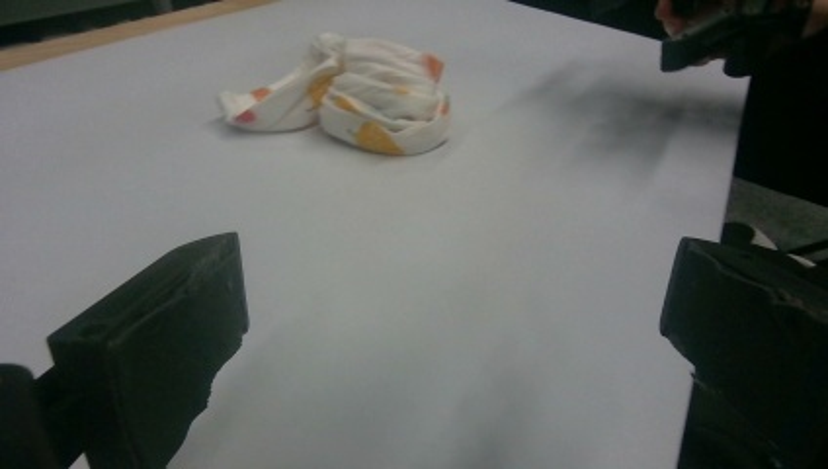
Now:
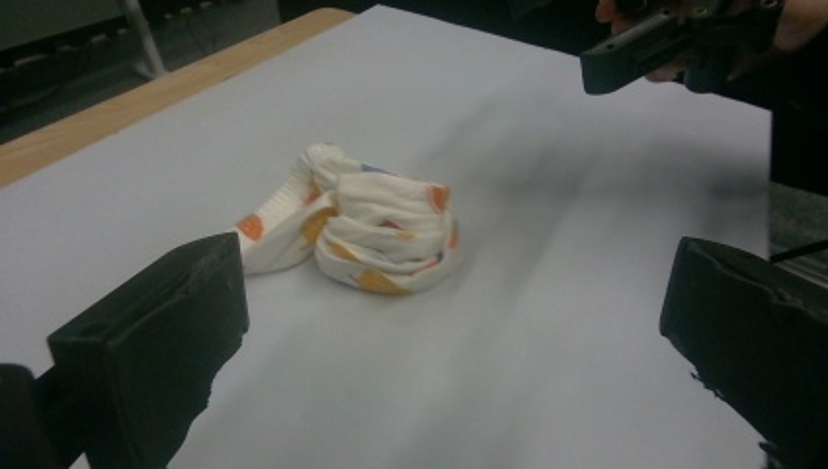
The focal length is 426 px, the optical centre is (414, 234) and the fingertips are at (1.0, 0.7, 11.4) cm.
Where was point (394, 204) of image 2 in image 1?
[392, 63]
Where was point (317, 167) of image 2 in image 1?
[327, 49]
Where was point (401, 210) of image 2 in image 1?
[398, 69]
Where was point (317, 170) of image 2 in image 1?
[326, 52]
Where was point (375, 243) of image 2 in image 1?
[374, 97]
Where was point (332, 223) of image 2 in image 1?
[337, 81]
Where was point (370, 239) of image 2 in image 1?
[369, 92]
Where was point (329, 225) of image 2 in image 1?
[333, 84]
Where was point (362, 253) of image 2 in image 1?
[361, 106]
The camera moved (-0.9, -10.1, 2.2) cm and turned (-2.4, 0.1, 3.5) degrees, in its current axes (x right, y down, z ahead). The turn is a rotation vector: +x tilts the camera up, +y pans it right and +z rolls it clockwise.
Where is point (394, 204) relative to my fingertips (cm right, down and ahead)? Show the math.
In image 1: (392, 63)
Lens distortion: small
With the camera's turn undone = (392, 63) rotated by (2.4, -0.1, -3.5) degrees = (380, 44)
Disparity in y = 44 - 204 = -160 px
Pixels from centre = 44 - 234 = -190 px
Depth = (focal length * move down - pixels from centre * move ahead) / disparity = (426 * (-10.1) - (-190) * 2.2) / (-160) = (-4302.6 - (-418)) / (-160) = -3884.6 / (-160) = 24.3 cm
Right of the camera = (x - centre x) * depth / focal length = (394 - 414) * 24.3 / 426 = -1.1 cm
Down from the camera = (y - centre y) * depth / focal length = (204 - 234) * 24.3 / 426 = -1.7 cm
From the fingertips = (right, down, depth) - fingertips = (-1.1, -1.7, 24.3) - (1.0, 0.7, 11.4) = (-2.1, -2.4, 12.9) cm
Between the fingers? no
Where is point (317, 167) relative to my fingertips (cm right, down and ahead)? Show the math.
In image 1: (327, 49)
Lens distortion: small
With the camera's turn undone = (327, 49) rotated by (2.4, -0.1, -3.5) degrees = (313, 33)
Disparity in y = 33 - 167 = -134 px
Pixels from centre = 33 - 234 = -201 px
Depth = (focal length * move down - pixels from centre * move ahead) / disparity = (426 * (-10.1) - (-201) * 2.2) / (-134) = (-4302.6 - (-442.2)) / (-134) = -3860.4 / (-134) = 28.8 cm
Right of the camera = (x - centre x) * depth / focal length = (317 - 414) * 28.8 / 426 = -6.6 cm
Down from the camera = (y - centre y) * depth / focal length = (167 - 234) * 28.8 / 426 = -4.5 cm
From the fingertips = (right, down, depth) - fingertips = (-6.6, -4.5, 28.8) - (1.0, 0.7, 11.4) = (-7.6, -5.2, 17.4) cm
Between the fingers? no
